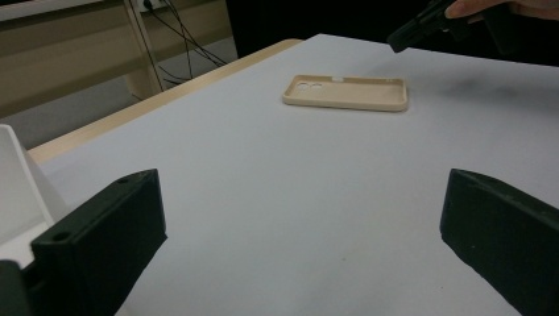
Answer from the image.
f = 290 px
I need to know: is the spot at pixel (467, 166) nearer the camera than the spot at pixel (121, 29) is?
Yes.

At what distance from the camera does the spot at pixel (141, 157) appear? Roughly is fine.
Approx. 341 mm.

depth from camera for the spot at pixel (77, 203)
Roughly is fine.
Approx. 284 mm.

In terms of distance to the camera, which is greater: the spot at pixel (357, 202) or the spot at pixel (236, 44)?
The spot at pixel (236, 44).

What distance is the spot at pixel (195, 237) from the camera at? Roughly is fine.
Approx. 242 mm.

